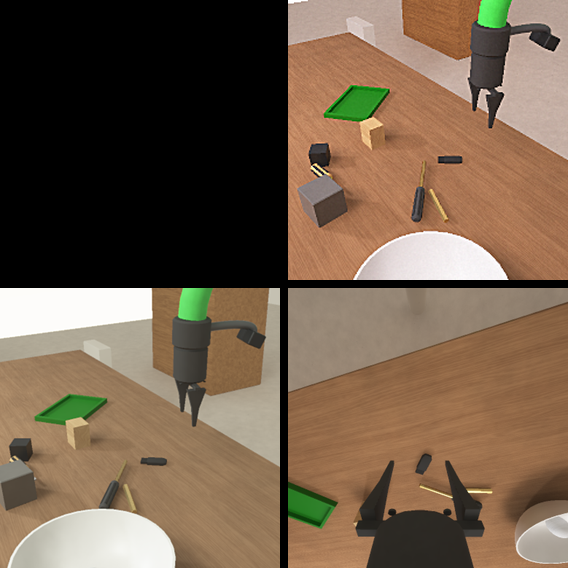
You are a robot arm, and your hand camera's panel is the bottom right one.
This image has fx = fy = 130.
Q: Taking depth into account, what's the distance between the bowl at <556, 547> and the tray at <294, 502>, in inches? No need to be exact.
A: 25 inches.
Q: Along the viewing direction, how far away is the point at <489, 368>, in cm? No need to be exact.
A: 19 centimetres.
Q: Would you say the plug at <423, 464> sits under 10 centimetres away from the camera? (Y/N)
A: N.
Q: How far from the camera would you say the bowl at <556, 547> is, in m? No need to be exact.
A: 0.33 metres.
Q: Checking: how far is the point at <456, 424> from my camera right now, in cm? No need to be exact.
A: 22 centimetres.
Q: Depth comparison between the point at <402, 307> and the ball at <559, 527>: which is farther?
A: The point at <402, 307>.
